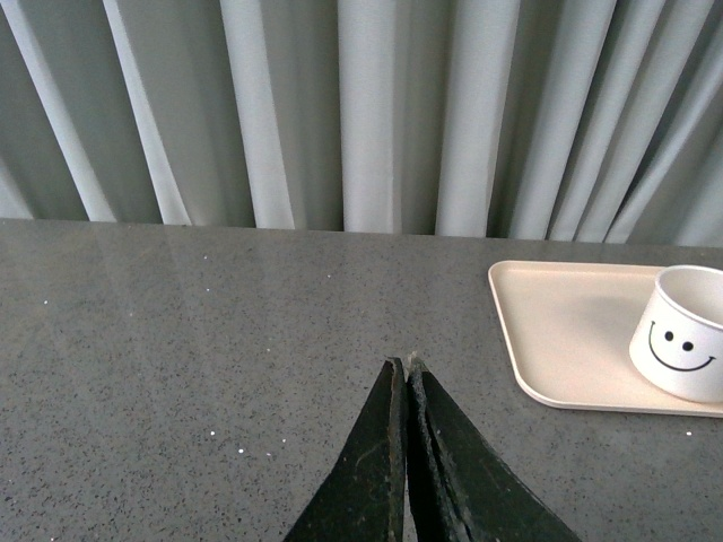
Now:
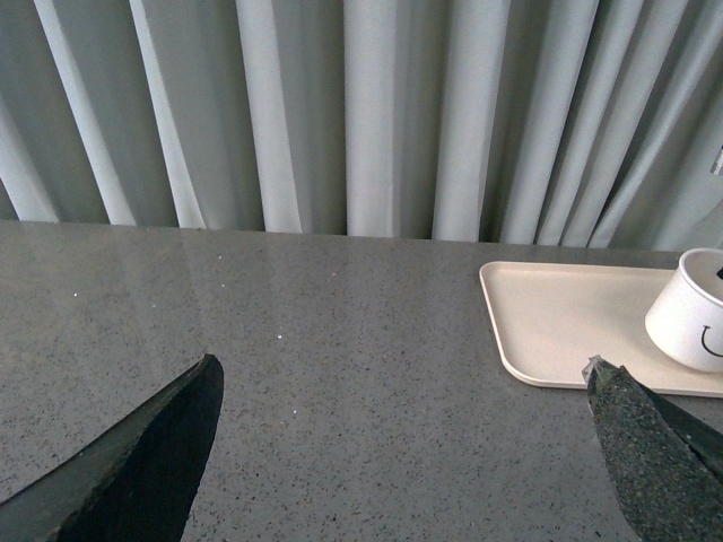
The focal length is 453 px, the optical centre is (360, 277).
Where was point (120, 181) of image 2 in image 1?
[96, 174]
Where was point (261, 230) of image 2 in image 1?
[251, 226]
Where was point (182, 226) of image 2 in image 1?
[165, 222]
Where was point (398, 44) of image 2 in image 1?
[398, 20]
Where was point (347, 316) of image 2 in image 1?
[343, 325]
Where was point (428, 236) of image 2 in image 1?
[432, 231]
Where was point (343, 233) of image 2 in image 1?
[340, 228]
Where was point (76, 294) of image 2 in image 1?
[46, 301]
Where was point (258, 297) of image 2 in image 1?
[245, 303]
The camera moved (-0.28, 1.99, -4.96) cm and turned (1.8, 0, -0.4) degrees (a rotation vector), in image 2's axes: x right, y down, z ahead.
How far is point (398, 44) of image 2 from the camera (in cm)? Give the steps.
In image 1: (398, 20)
Lens distortion: small
Without the rotation = (398, 20) rotated by (-1.8, 0, 0.4) degrees = (399, 39)
Shift in y = 39 − 44 = -5 px, too small to triangulate
Estimated depth ≈ 53.5 cm
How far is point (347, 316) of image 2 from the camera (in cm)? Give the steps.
In image 1: (343, 325)
Lens distortion: small
Without the rotation = (343, 325) rotated by (-1.8, 0, 0.4) degrees = (343, 339)
Shift in y = 339 − 316 = 23 px
Pixels from centre = 339 − 277 = 62 px
Depth = (focal length × move down − pixels from centre × move ahead) / shift = (453 × 1.99 − 62 × (-4.96)) / 23 = (901.47 − (-307.52)) / 23 = 1208.99 / 23 = 52.6 cm
